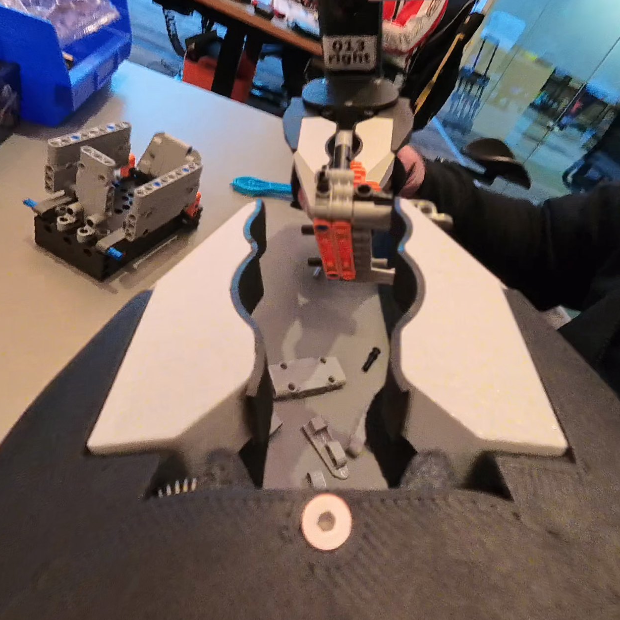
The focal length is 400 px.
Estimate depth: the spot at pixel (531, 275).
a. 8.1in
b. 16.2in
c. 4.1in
b. 16.2in
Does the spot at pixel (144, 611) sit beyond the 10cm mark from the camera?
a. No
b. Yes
a. No
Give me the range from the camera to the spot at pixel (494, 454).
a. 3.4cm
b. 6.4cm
b. 6.4cm
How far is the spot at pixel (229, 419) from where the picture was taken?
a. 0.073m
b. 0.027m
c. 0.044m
a. 0.073m
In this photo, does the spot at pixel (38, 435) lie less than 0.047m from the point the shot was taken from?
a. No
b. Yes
a. No
